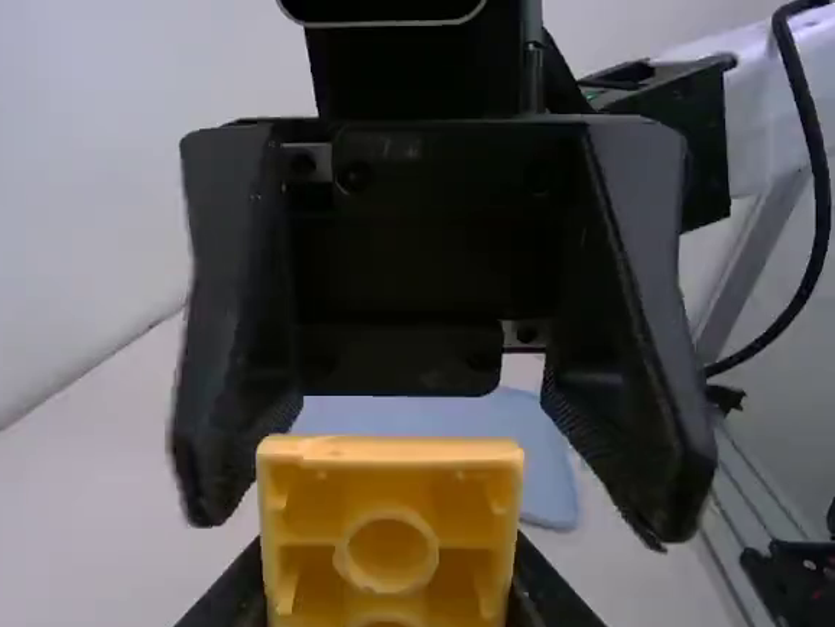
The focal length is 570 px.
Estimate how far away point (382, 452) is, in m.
0.07
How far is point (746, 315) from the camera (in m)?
0.91
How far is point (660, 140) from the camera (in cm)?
11.1
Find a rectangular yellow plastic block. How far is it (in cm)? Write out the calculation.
Pixel: (390, 532)
Edges: (263, 562), (512, 562)
Size in the image = 512 - 263 = 249 px
True size ≈ 3.1 cm
Depth = focal length · true size / size in the image = 570 · 3.1 / 249 = 7.1 cm
